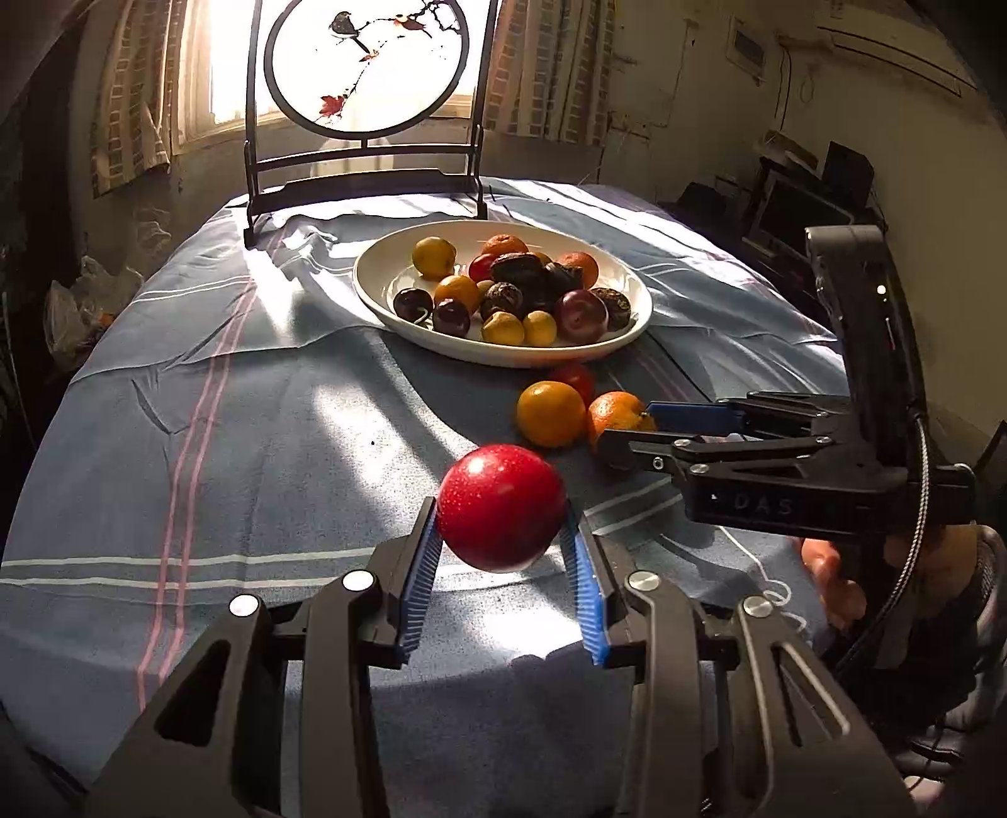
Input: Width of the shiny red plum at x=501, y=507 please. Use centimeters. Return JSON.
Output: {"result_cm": 3.7}
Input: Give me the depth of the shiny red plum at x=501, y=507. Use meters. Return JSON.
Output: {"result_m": 0.102}
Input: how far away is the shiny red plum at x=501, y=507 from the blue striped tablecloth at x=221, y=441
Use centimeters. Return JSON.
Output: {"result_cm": 18.7}
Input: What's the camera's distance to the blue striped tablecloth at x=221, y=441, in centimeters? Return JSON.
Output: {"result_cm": 18.7}
